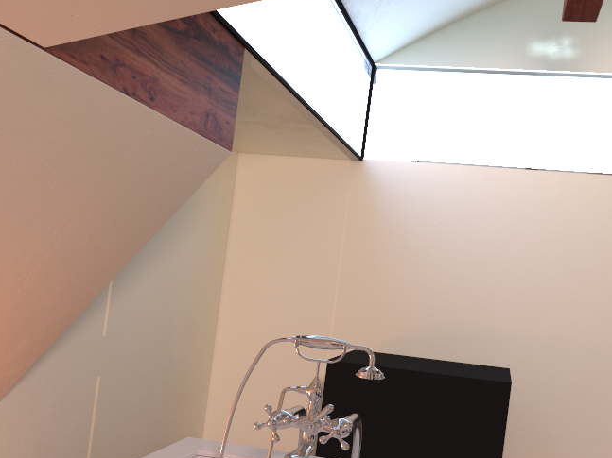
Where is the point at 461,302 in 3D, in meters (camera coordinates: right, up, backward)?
(0.93, -0.44, -5.00)

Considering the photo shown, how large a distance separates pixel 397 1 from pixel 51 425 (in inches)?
109

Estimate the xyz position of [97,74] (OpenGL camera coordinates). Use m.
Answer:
(-0.47, 0.35, -1.91)

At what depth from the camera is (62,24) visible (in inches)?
63.8

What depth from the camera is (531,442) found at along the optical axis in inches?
191

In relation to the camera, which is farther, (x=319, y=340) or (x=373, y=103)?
(x=373, y=103)

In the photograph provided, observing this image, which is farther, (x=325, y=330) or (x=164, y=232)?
(x=325, y=330)

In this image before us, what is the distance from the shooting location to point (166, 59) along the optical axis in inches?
89.3

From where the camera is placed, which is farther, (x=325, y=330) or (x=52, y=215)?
(x=325, y=330)

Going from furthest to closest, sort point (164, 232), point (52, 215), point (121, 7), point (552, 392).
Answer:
point (552, 392), point (164, 232), point (52, 215), point (121, 7)

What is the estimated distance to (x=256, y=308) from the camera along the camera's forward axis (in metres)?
5.28

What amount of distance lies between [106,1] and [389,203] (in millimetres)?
3664

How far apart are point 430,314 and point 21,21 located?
3.82 meters

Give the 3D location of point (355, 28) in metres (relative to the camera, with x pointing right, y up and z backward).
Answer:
(0.26, 1.08, -4.59)

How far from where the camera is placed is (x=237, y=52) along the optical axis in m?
2.82

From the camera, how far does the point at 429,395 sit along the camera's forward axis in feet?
12.8

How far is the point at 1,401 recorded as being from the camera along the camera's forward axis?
3053mm

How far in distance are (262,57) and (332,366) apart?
1.64 meters

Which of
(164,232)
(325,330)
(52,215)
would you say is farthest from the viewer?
(325,330)

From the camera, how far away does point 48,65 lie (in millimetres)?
1728

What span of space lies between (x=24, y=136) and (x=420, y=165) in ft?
11.6

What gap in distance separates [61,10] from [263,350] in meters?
0.95

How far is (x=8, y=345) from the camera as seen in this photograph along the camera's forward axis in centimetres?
265
